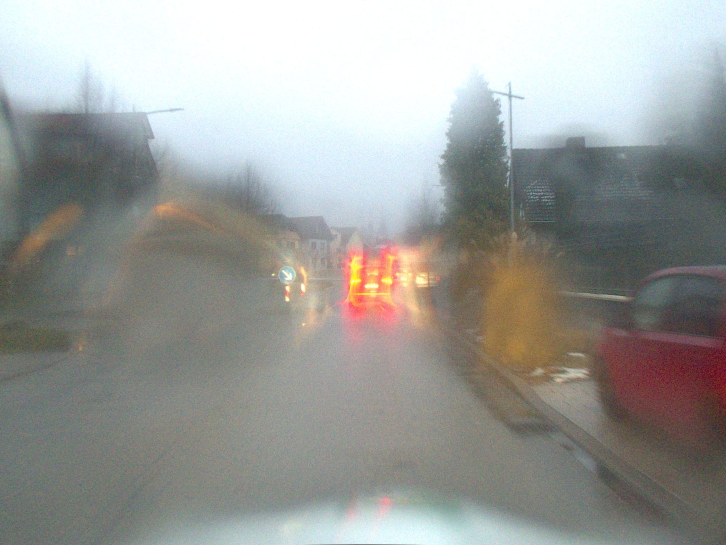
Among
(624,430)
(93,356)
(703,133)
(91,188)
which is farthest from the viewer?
(703,133)

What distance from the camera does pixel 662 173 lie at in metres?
41.1

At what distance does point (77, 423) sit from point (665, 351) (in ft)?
18.8

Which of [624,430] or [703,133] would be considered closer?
[624,430]

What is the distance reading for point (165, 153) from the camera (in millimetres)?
27248

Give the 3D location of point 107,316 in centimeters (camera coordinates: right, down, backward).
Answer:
(-865, 141, -2478)

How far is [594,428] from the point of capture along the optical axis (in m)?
6.94

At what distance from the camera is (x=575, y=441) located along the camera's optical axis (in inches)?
264

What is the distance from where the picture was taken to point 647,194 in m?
39.6

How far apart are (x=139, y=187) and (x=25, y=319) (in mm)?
7641

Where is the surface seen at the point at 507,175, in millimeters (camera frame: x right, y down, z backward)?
(7687, -4941, -38940)

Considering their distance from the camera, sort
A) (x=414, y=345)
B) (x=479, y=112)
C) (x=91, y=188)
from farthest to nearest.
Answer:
(x=479, y=112)
(x=91, y=188)
(x=414, y=345)

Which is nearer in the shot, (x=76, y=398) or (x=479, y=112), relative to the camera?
(x=76, y=398)

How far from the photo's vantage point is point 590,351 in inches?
436

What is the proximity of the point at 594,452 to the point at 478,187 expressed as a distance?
31.8 metres

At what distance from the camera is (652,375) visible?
623cm

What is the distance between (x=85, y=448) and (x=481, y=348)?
7911 mm

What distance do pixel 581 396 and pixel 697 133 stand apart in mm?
45782

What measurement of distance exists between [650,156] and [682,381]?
40.2 metres

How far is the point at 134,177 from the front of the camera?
2703cm

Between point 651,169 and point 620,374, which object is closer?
point 620,374

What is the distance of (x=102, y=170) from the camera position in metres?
26.1

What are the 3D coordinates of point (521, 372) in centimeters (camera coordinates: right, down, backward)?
(216, 130, -1002)
